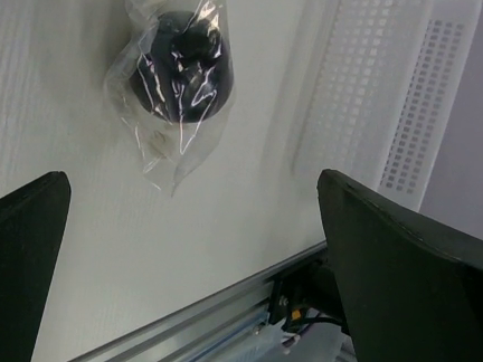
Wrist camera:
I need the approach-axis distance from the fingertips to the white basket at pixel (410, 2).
27.9 cm in the pointing direction.
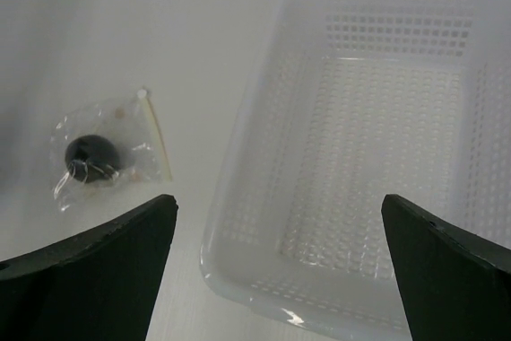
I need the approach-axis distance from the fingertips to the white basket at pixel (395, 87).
26.4 cm in the pointing direction.
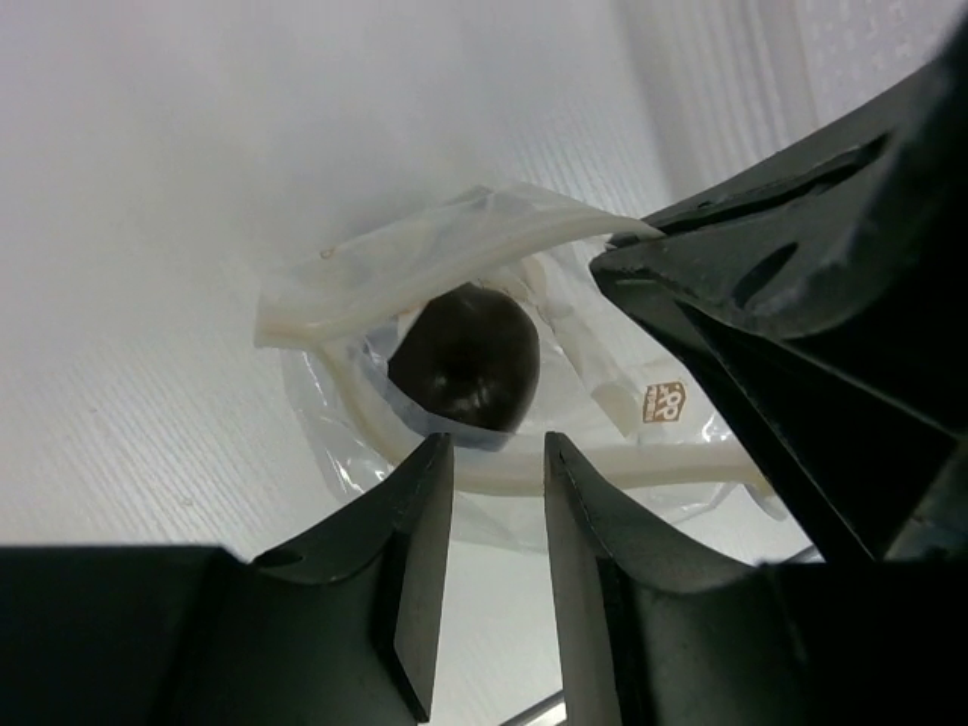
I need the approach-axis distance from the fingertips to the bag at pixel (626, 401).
6.3 cm in the pointing direction.
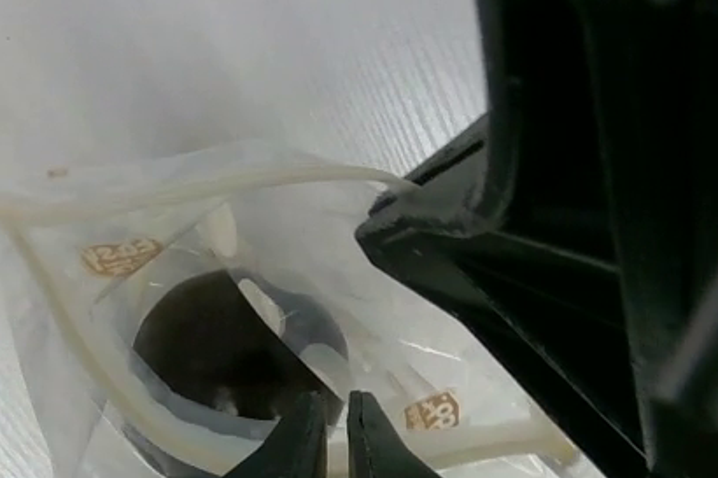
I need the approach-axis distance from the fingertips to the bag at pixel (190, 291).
5.5 cm in the pointing direction.
